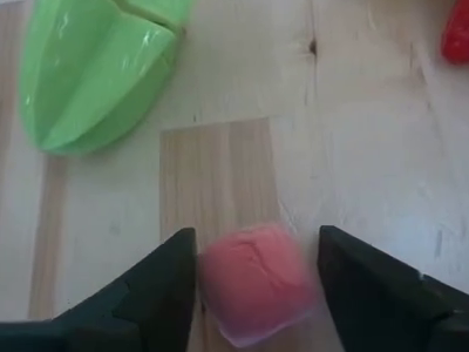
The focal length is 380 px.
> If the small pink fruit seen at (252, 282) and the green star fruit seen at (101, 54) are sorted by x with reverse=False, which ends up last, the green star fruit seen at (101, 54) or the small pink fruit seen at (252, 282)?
the small pink fruit
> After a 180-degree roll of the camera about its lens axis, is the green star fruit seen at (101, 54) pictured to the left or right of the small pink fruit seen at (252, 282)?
right
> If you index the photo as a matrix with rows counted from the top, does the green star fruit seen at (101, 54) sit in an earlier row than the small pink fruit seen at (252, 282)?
yes
